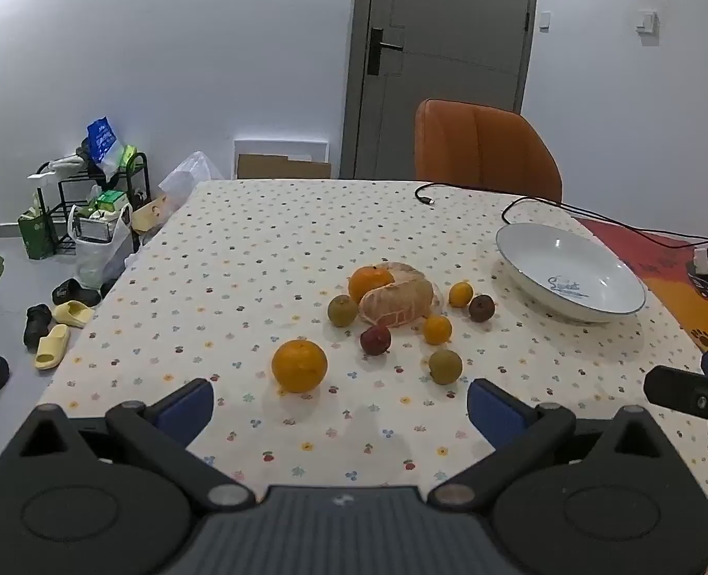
Compare the depth of pixel column 386, row 41 and pixel column 381, row 400. Which is farther?
Pixel column 386, row 41, by depth.
Compare the depth of pixel column 386, row 239 and pixel column 460, row 137. Which is farther?
Pixel column 460, row 137, by depth.
Compare the depth of pixel column 573, row 97 and pixel column 84, row 284. Which is farther?
Pixel column 84, row 284, by depth.
